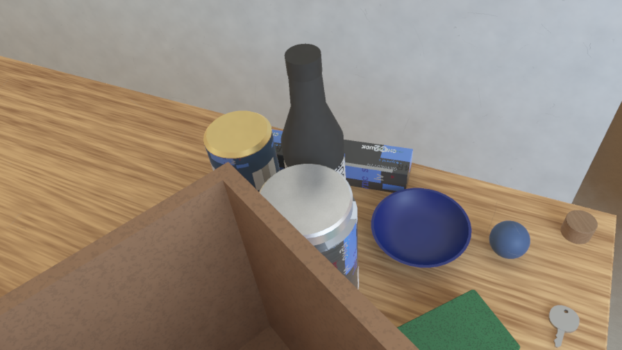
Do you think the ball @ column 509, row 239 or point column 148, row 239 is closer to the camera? point column 148, row 239
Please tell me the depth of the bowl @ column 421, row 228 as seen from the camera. approx. 54.7 cm
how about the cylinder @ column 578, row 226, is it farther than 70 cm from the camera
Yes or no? no
